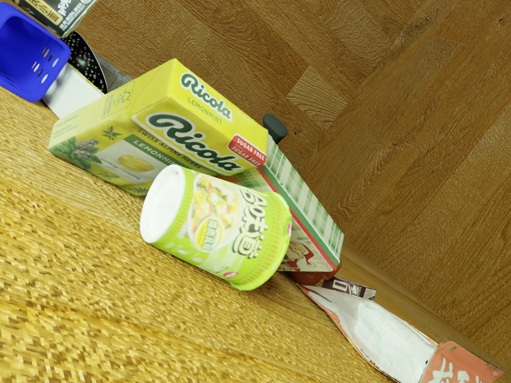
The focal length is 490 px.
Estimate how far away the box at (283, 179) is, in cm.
55.1
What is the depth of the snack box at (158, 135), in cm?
44.8
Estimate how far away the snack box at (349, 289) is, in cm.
78.6
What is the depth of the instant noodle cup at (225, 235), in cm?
43.8
